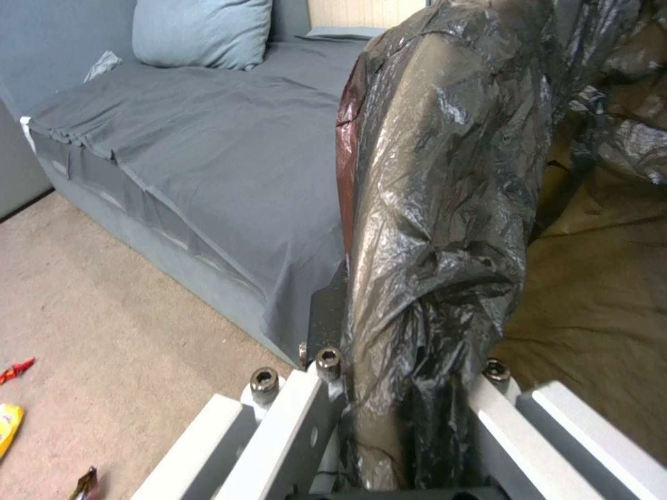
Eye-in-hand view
viewer distance to point <145, 97>: 96.3cm
point <121, 196> depth value: 77.9cm
direct distance point <145, 97>–point <110, 134>: 18.2cm
depth to point <35, 214>: 127.9cm
farther from lens, point <200, 383> or point <110, 134>: point <110, 134>
range to point <121, 255>: 104.2cm
